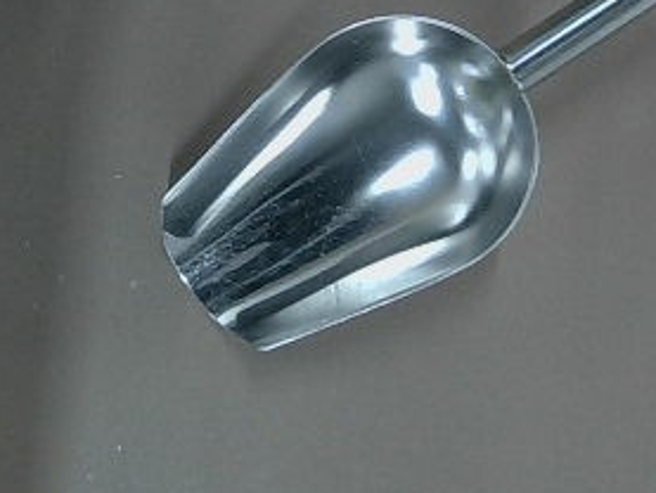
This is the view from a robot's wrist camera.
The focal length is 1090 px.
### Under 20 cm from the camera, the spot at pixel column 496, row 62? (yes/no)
No

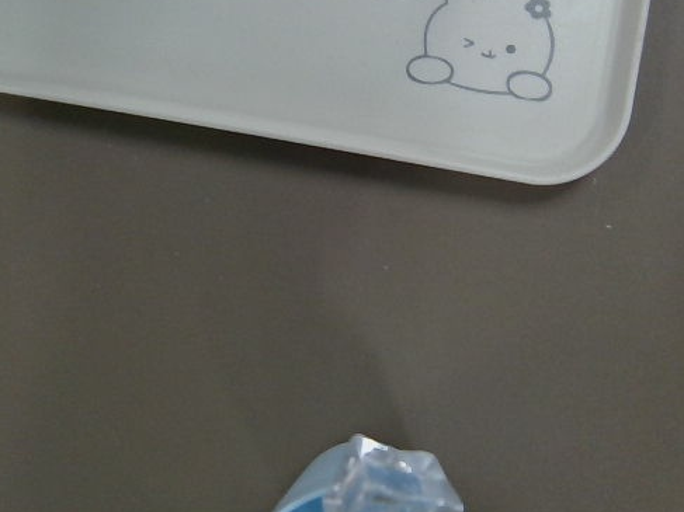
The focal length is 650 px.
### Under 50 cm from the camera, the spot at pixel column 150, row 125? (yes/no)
Yes

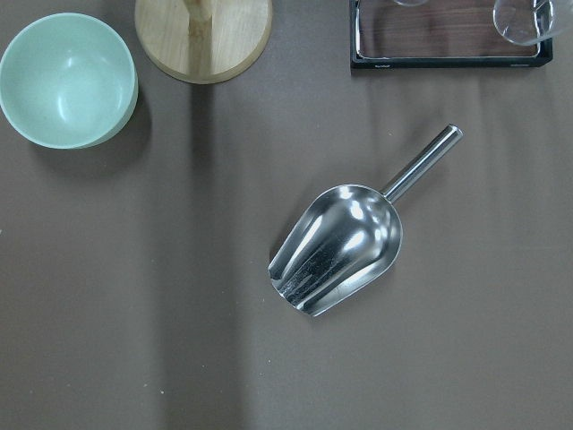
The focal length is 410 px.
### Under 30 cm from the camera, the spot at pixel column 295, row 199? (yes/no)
No

